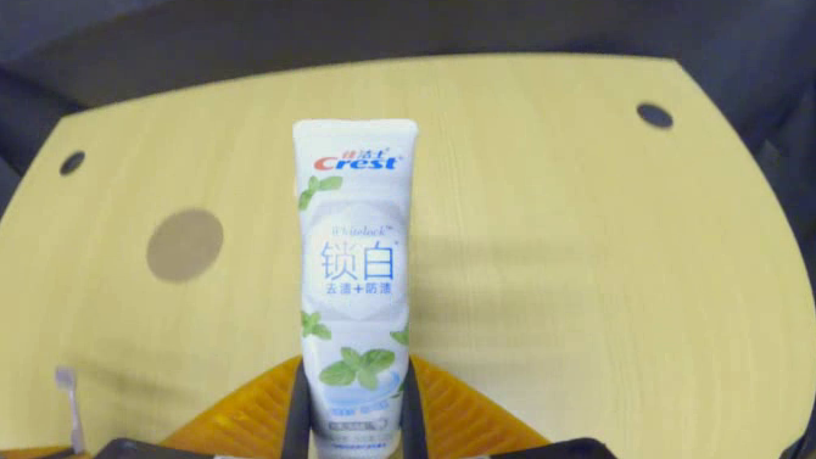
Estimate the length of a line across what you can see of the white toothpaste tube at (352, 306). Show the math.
Physical size ~ 3.3 cm
Opposite edges: (301, 307), (408, 306)
Apparent size = sqrt((408 - 301)**2 + (307 - 306)**2) = 107 px
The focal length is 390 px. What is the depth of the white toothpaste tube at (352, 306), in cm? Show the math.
Distance from the camera = focal length * physical size / apparent size = 390 * 3.3 / 107 = 12.0 cm
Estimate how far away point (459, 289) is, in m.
0.33
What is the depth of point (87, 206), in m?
0.47
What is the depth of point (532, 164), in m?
0.41
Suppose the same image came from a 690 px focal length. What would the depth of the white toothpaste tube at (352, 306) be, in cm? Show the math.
Distance from the camera = focal length * physical size / apparent size = 690 * 3.3 / 107 = 21.3 cm
